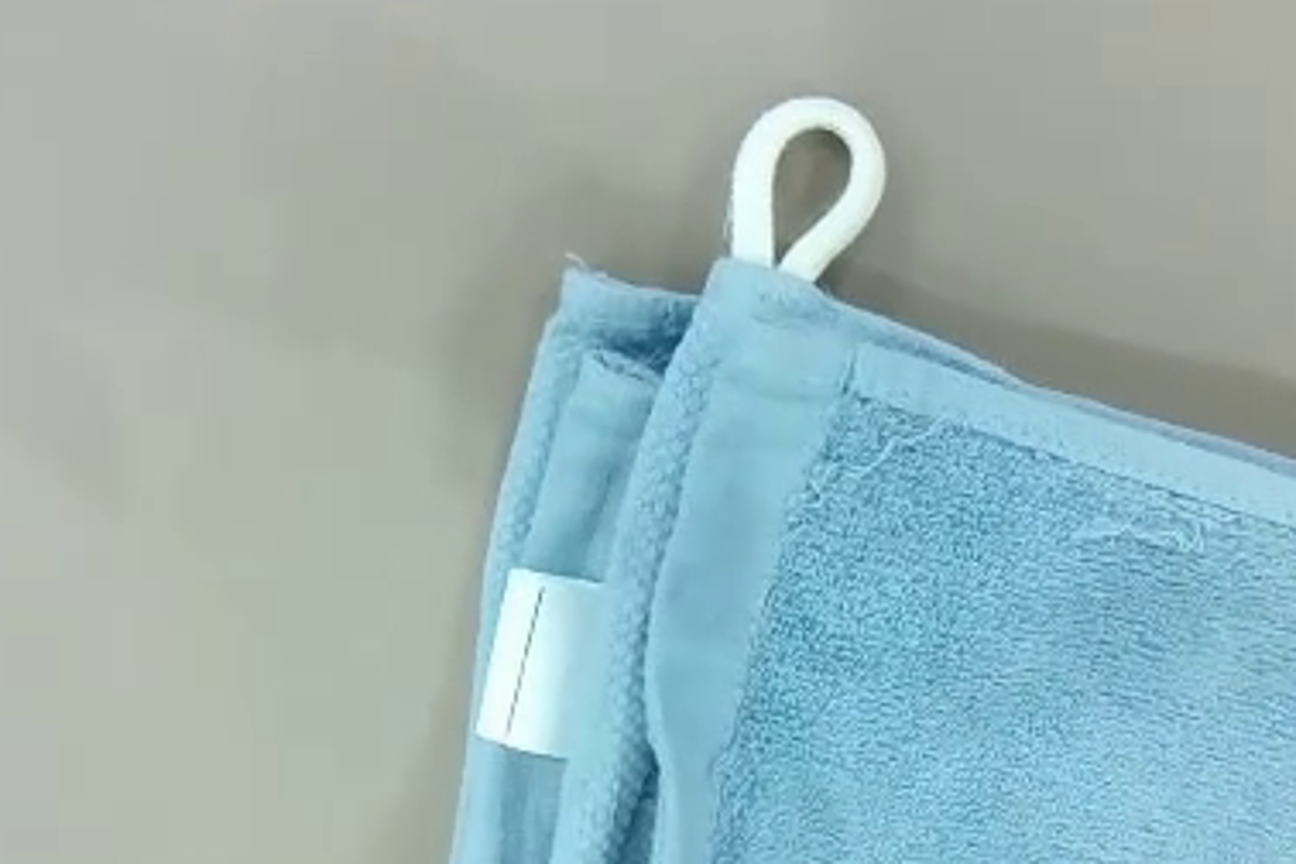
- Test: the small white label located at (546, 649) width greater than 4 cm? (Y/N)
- N
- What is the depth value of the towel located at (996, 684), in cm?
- 20.4 cm
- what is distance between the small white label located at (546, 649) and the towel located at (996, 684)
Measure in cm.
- 7.5 cm
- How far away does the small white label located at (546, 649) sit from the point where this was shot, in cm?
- 20.5 cm
